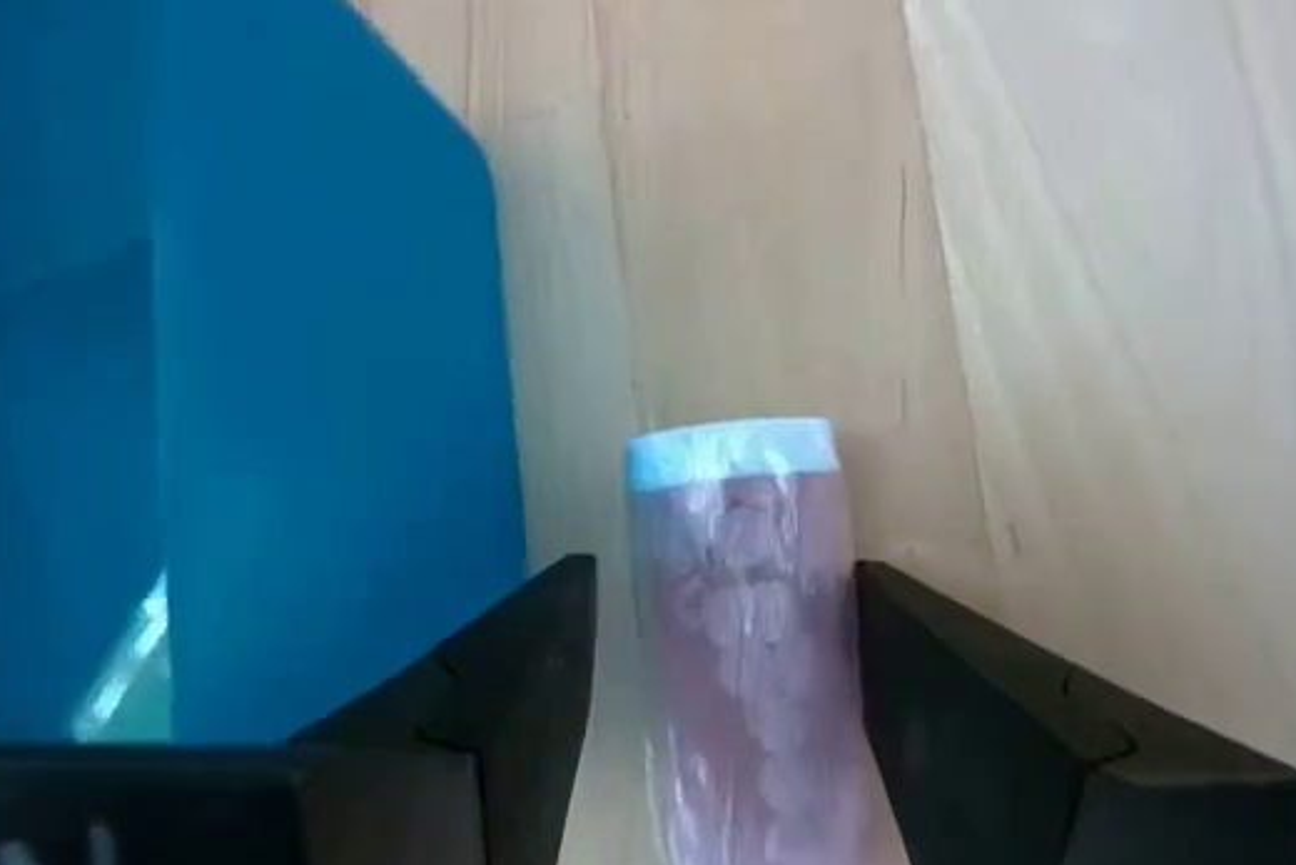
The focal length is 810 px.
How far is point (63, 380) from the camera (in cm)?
16.2
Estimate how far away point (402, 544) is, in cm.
9.3
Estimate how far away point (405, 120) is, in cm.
10.7
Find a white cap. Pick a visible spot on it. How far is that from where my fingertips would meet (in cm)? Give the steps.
Where the fingertips would meet: pixel (727, 599), depth ≈ 11.0 cm
White cap: pixel (763, 447), depth ≈ 9.4 cm
Forward = object depth - fingertip depth = 9.4 - 11.0 = -1.6 cm
Right of the fingertips ≈ 0.3 cm
Down from the fingertips ≈ -2.0 cm
Total distance = sqrt(forward^2 + right^2 + down^2) = sqrt((-1.6)^2 + 0.3^2 + (-2.0)^2) = 2.6 cm
